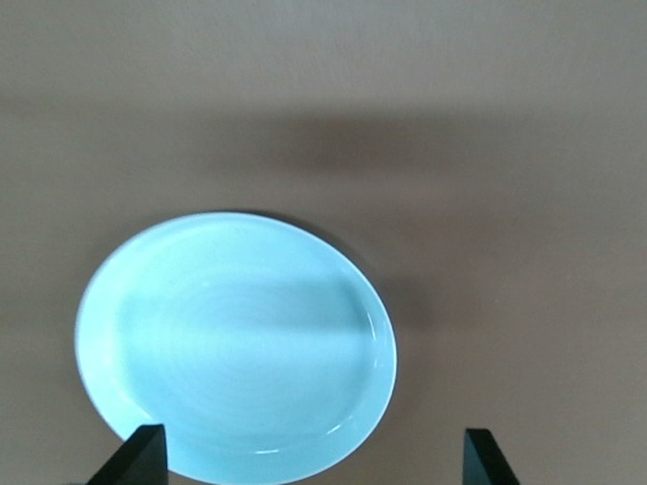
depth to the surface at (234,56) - 26 centimetres
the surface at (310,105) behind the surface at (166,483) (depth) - 12 centimetres
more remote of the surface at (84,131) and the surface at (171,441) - the surface at (171,441)
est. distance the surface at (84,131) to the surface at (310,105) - 12 centimetres
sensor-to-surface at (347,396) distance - 32 centimetres
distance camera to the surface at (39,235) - 30 centimetres
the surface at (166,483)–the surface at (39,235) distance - 20 centimetres
